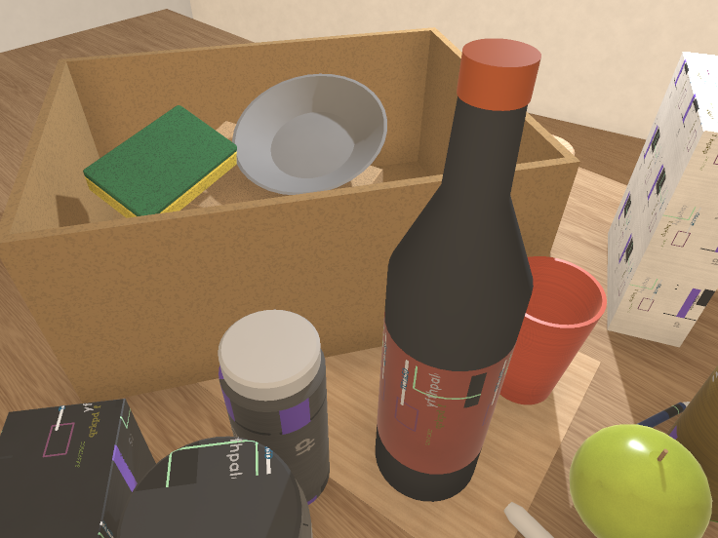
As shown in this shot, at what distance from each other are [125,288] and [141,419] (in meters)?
0.121

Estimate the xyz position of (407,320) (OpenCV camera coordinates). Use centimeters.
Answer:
(2.5, 2.6, 27.8)

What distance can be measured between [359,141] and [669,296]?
30.3cm

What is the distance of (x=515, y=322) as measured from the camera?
274 mm

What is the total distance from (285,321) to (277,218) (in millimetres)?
86

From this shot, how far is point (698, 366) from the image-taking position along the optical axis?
48.1 cm

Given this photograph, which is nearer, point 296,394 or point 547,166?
point 296,394

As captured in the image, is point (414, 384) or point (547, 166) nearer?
point (414, 384)

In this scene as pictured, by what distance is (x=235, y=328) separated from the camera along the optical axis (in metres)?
0.308

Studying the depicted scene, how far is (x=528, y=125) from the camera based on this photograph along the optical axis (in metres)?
0.453

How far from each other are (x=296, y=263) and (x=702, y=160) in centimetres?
29.7

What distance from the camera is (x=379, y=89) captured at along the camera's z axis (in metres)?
0.645

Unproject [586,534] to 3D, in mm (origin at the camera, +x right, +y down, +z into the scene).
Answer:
(155, 181, 371)

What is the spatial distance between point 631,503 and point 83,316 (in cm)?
37.4

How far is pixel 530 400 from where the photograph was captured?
44.1 cm

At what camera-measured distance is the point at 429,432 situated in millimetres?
326

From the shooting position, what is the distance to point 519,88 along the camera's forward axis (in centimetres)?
20.8

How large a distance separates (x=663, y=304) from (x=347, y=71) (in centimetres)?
40.3

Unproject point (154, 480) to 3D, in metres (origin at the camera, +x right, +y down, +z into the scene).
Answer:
(-0.094, 0.097, 0.249)

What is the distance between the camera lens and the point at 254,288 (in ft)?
1.329
